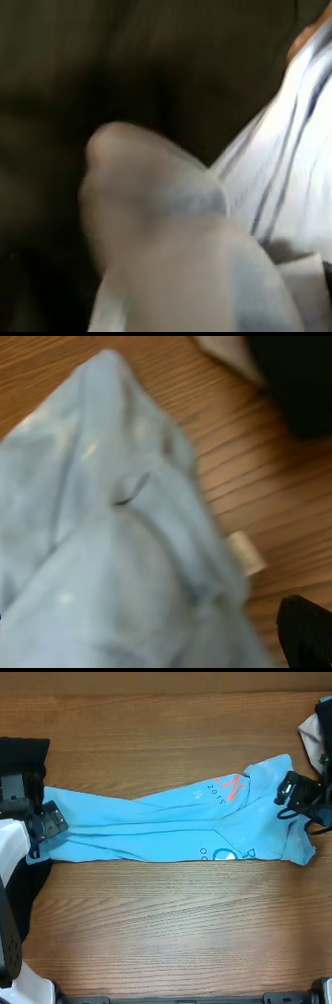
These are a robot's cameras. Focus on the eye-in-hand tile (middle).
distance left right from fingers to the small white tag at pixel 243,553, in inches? right: 2.5 in
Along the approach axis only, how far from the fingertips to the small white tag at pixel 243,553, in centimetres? 8.1 cm
